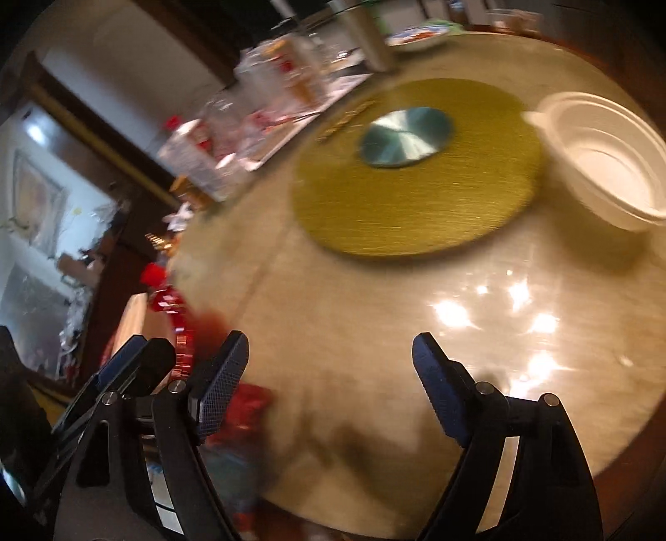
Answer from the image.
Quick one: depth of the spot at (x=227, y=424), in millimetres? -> About 204 mm.
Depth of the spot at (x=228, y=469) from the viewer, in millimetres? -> About 189 mm.
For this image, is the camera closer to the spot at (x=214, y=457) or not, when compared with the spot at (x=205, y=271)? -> Yes.
